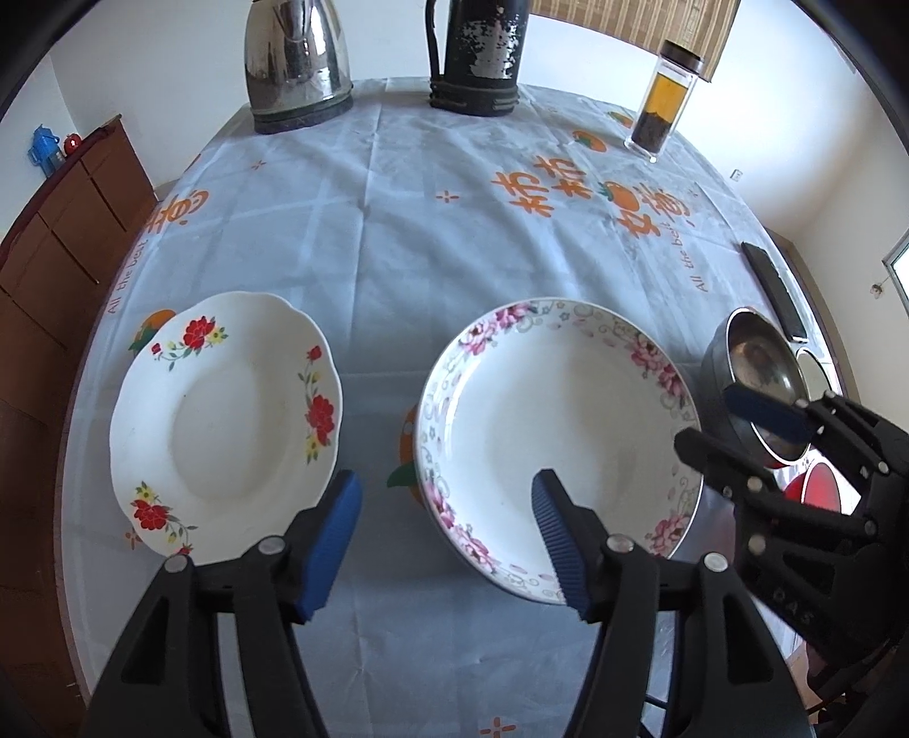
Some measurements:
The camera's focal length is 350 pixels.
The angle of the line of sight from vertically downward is 26°.
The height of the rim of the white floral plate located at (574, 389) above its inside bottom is 3 cm.
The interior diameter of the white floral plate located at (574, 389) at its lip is 16 cm.
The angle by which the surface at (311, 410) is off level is 36°.
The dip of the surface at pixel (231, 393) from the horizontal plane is 2°.
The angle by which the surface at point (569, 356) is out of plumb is 64°.
